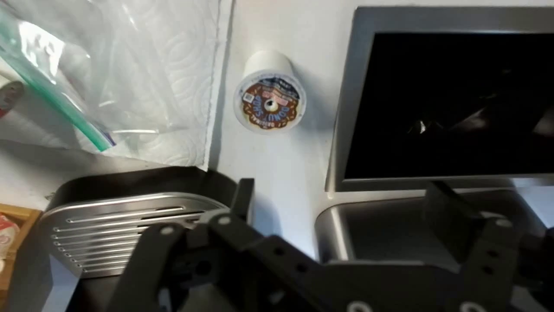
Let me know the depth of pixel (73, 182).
305 mm.
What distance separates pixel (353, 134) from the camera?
291 mm.
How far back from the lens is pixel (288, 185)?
338 mm.
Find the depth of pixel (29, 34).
175 mm.
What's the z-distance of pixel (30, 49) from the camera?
179 mm.
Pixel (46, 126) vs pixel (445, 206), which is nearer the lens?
Pixel (445, 206).
